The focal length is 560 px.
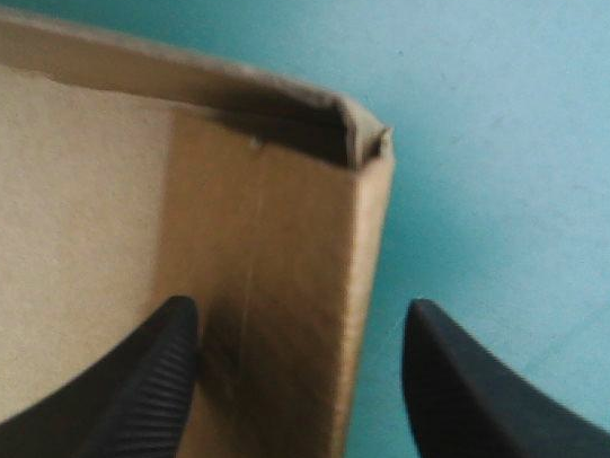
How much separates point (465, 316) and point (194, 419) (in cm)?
9.6

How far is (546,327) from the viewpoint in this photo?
187 millimetres

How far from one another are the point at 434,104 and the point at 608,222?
0.065m

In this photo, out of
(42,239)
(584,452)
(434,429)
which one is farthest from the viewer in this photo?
(42,239)

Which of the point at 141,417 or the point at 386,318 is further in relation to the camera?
the point at 386,318

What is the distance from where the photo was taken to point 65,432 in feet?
0.234

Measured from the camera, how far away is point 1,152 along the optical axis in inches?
6.11

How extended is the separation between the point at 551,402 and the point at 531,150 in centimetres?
11.0

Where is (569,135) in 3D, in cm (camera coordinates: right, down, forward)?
(8.2, -2.9, 17.4)

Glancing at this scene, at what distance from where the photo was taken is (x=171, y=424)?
0.106 meters

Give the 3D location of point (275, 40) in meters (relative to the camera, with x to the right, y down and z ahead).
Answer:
(-0.009, -0.061, 0.177)

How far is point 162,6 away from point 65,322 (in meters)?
0.105

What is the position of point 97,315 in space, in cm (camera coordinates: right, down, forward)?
(-6.3, 2.6, 17.1)

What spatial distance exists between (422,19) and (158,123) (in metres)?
0.088

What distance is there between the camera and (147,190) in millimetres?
157

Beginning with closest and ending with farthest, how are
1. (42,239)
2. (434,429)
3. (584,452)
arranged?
(584,452) < (434,429) < (42,239)

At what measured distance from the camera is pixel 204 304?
0.134 metres

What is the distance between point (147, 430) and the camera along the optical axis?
90mm

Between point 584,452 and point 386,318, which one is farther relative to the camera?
point 386,318

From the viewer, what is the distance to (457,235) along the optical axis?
0.603 feet

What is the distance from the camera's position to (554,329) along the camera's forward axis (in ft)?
0.612
